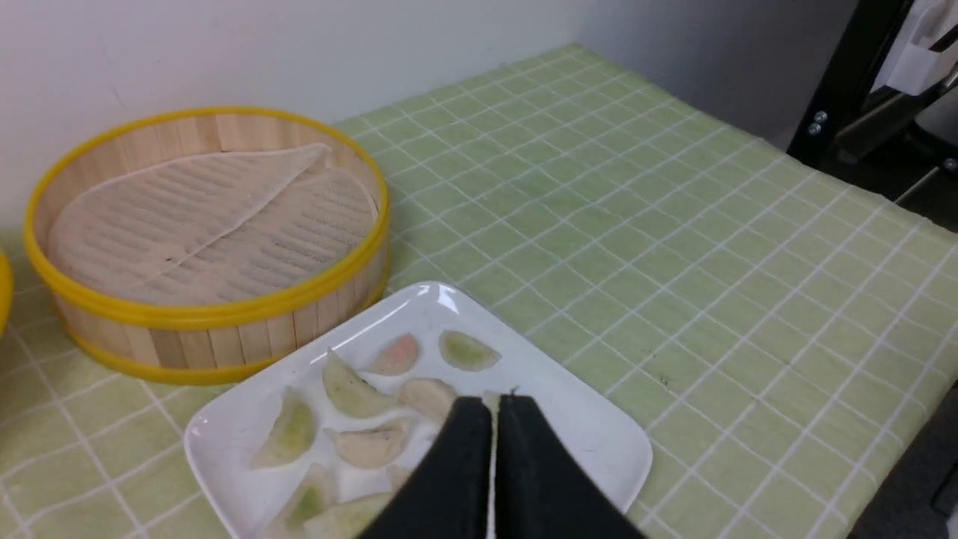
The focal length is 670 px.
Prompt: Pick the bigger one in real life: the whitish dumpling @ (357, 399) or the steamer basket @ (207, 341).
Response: steamer basket

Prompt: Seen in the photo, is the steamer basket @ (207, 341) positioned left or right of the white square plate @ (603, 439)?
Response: left

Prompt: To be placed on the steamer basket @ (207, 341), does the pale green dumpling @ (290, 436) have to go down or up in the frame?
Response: up

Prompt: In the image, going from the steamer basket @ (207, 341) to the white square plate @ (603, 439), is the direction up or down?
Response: down

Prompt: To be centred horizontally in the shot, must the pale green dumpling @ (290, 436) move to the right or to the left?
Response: right

